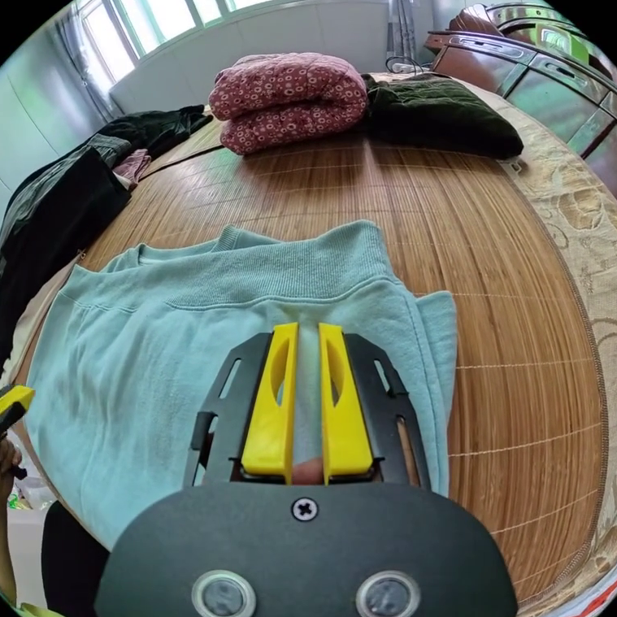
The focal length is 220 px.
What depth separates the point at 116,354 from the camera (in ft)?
0.649

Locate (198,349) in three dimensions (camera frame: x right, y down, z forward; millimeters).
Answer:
(-105, 37, 197)

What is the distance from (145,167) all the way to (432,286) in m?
0.950

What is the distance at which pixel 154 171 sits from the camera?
0.570 m

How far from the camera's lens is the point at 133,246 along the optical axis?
1.225ft

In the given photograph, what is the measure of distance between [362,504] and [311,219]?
0.313 metres

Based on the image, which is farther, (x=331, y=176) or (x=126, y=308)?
(x=331, y=176)

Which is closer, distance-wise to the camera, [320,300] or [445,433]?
[445,433]

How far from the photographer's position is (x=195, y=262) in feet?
0.866

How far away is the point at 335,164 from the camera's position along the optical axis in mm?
370

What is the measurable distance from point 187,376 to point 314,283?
148 millimetres

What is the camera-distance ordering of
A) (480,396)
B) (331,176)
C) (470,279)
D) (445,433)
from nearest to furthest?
(445,433) → (480,396) → (470,279) → (331,176)

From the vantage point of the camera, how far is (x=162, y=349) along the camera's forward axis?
194 mm

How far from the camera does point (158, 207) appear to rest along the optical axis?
0.426 meters

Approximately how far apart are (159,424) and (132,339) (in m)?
0.102

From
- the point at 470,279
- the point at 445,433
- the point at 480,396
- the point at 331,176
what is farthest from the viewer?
the point at 331,176

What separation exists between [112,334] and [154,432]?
0.157 meters

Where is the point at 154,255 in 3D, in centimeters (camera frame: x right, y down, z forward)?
(-26.1, -9.7, 32.9)

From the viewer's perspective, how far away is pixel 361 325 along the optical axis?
181 millimetres

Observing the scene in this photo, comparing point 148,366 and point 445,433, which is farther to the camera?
point 148,366

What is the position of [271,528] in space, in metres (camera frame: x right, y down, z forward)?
(-0.009, 0.049, 0.034)

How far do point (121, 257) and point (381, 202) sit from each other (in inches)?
17.66

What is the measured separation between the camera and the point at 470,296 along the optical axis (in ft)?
0.678
